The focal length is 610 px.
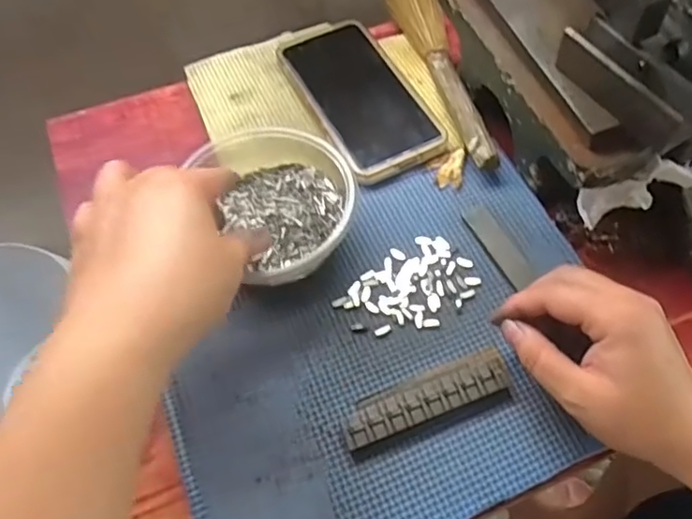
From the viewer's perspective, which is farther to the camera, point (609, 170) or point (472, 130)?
point (472, 130)

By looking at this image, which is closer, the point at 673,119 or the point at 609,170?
the point at 673,119

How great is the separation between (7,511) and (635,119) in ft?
1.162

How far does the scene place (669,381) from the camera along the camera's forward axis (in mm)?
286

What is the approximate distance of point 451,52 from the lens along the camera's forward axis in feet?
1.614

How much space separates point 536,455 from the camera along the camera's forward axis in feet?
1.092

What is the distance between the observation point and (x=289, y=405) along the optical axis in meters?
0.361

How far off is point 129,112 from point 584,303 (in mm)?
384

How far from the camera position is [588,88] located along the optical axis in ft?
1.196

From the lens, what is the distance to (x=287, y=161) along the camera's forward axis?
0.433 m

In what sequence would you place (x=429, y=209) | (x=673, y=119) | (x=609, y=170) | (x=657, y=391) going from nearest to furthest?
(x=657, y=391) → (x=673, y=119) → (x=609, y=170) → (x=429, y=209)

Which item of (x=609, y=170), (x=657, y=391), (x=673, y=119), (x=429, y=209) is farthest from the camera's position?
(x=429, y=209)

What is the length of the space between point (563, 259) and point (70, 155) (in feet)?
1.229

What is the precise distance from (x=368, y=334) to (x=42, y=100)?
1.857ft

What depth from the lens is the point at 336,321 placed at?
1.268 ft

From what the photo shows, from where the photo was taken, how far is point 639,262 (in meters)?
0.401

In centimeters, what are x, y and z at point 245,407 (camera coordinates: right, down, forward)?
(-5.8, 8.7, 36.6)

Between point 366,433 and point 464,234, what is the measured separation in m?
0.152

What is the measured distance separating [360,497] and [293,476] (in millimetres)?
40

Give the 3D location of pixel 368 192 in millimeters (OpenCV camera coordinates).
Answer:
(17, -47, 436)

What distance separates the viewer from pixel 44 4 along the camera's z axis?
0.669m

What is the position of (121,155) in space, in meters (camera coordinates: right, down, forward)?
(-0.170, -0.080, 0.490)

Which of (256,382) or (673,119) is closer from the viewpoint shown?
(673,119)
